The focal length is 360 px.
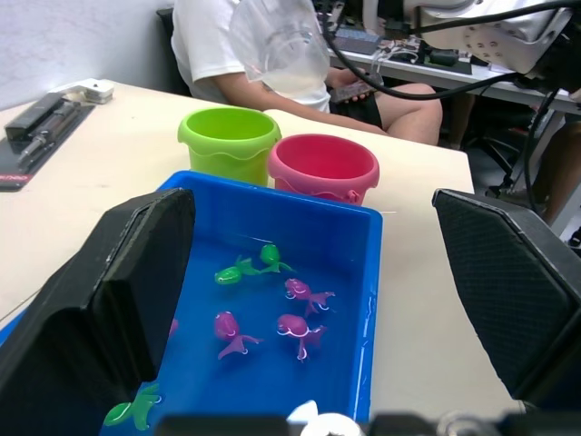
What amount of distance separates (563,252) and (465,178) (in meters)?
0.515

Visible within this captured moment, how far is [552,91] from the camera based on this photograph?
30.6 centimetres

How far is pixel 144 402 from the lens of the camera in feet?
0.701

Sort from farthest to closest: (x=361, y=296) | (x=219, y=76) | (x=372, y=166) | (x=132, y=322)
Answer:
1. (x=219, y=76)
2. (x=372, y=166)
3. (x=361, y=296)
4. (x=132, y=322)

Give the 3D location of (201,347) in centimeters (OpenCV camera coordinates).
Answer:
(-6.2, 9.2, 25.0)

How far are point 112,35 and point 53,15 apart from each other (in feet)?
0.426

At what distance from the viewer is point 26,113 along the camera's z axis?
1.750 ft

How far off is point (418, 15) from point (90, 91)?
58.6 cm

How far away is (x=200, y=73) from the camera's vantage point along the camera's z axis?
77.9 cm

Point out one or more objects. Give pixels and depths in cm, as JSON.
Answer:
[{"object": "seated person", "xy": [205, 41], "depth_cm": 76.0}]

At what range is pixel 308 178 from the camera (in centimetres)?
31.6

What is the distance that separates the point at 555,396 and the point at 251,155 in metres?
0.335

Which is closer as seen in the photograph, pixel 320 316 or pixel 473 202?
pixel 473 202

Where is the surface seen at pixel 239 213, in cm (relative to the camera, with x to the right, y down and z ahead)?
(-4.5, -0.4, 32.0)

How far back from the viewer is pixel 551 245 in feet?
0.207

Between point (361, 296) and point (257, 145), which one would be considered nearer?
point (361, 296)

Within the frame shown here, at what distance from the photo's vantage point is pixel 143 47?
33.14 inches

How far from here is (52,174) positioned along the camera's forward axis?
44.4 centimetres
